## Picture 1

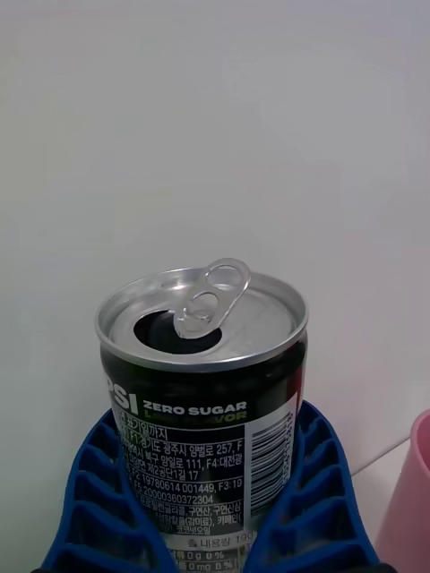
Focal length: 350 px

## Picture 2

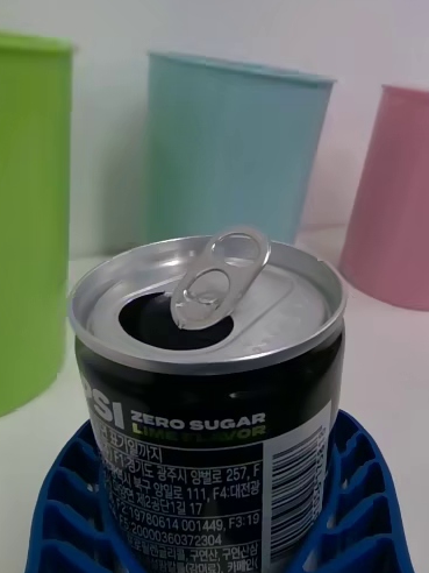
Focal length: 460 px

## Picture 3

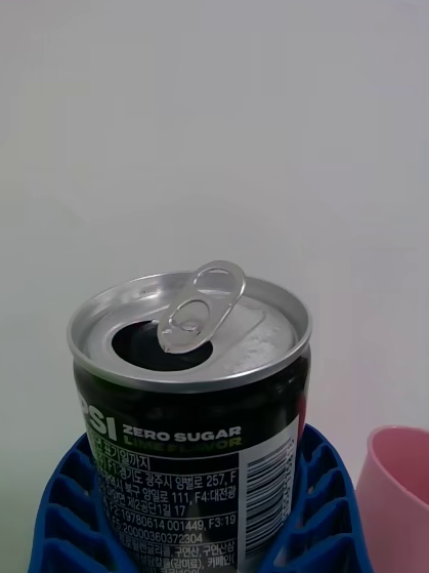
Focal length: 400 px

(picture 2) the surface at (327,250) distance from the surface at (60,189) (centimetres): 43.7
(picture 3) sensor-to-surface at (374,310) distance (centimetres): 49.4
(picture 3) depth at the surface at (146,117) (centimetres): 28.7
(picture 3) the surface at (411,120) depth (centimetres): 44.3
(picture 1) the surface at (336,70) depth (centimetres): 23.5
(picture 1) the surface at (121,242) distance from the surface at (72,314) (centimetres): 4.9
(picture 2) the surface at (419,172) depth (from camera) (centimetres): 45.0
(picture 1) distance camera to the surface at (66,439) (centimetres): 22.3
